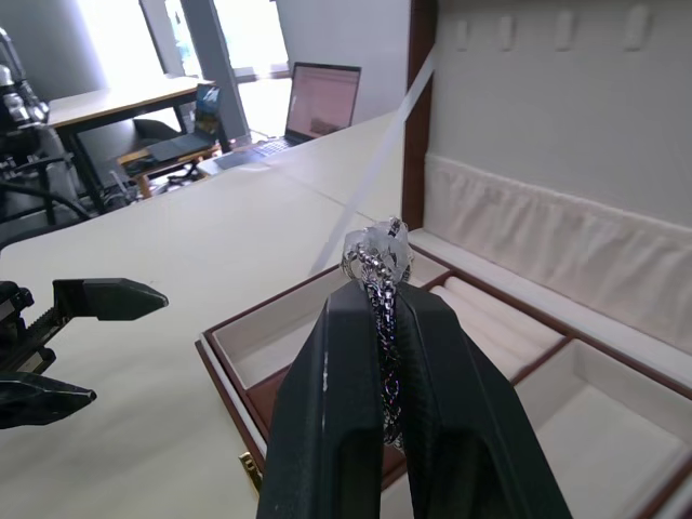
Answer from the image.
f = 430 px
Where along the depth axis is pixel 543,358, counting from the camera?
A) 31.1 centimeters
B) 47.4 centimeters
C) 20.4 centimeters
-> C) 20.4 centimeters
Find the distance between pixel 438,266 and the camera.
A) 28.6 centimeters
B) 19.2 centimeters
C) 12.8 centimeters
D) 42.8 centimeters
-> A) 28.6 centimeters
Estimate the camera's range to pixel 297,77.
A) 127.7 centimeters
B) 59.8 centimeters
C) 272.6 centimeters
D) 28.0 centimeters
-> A) 127.7 centimeters
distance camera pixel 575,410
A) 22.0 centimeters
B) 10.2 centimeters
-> A) 22.0 centimeters
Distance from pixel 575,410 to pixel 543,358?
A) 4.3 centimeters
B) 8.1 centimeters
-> A) 4.3 centimeters
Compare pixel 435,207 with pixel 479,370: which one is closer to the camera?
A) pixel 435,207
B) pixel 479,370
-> B) pixel 479,370
